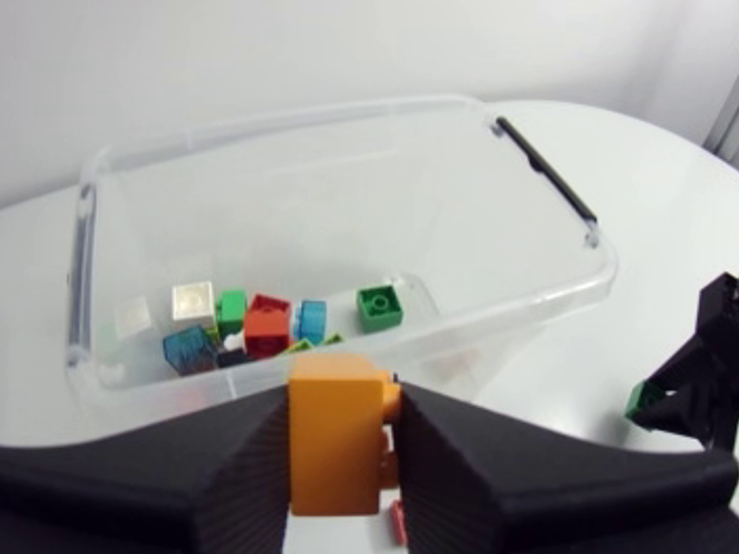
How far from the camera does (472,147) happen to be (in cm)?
34.1

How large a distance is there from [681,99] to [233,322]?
1196 millimetres

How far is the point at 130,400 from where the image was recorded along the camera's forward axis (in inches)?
6.47

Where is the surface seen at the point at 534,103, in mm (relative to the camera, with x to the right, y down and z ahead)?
(277, -286, 717)

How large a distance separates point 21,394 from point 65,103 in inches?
12.43

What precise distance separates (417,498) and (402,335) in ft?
0.384

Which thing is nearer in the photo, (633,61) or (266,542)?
(266,542)

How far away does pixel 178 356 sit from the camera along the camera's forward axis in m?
0.310

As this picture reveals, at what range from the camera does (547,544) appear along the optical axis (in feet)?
0.132

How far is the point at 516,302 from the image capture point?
21.0 cm

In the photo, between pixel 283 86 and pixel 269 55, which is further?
pixel 283 86

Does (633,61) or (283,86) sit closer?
(283,86)

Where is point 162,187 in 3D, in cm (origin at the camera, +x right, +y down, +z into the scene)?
(-13.8, -6.0, 29.1)

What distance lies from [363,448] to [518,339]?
217 mm

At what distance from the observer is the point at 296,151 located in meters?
0.314

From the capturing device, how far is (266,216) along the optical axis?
345 mm

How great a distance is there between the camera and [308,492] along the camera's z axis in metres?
0.097

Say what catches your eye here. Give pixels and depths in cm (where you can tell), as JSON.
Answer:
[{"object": "clear container", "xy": [553, 176]}, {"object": "orange brick", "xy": [336, 435], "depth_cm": 9.6}]
